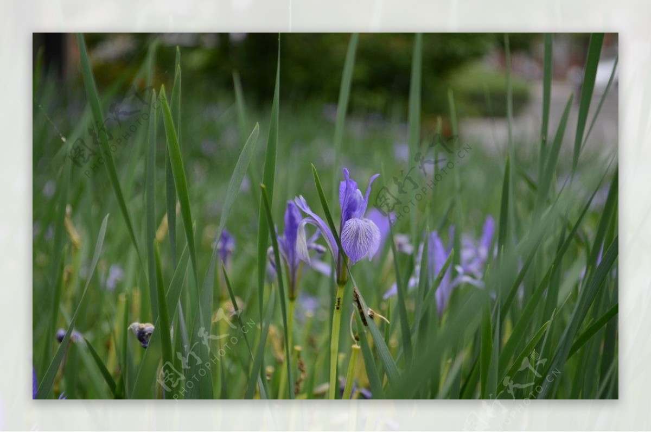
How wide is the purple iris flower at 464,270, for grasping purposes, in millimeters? about 71 millimeters
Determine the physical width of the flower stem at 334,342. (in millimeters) about 6 millimeters
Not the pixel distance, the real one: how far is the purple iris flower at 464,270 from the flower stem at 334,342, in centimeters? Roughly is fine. about 25 centimeters
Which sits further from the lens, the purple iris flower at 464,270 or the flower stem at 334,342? the purple iris flower
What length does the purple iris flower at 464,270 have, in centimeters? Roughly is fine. about 12 centimeters
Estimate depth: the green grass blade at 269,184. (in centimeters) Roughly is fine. about 70 centimeters
